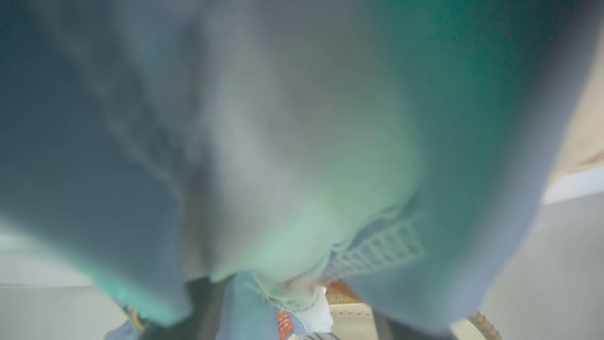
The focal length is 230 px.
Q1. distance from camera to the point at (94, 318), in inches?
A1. 11.0

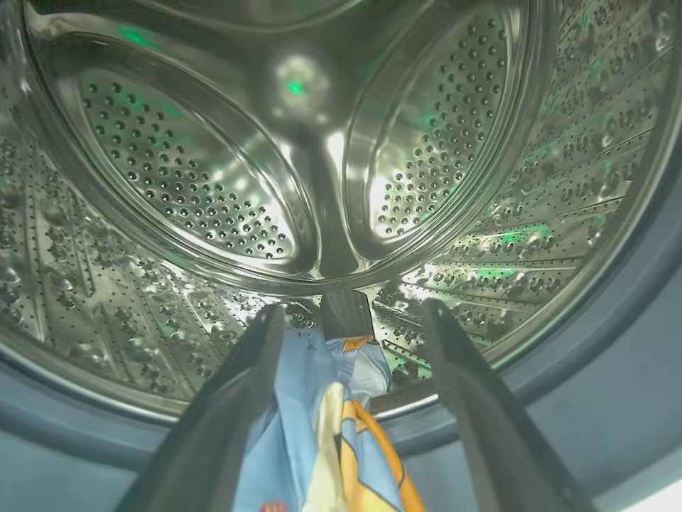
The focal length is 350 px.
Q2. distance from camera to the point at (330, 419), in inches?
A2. 6.7

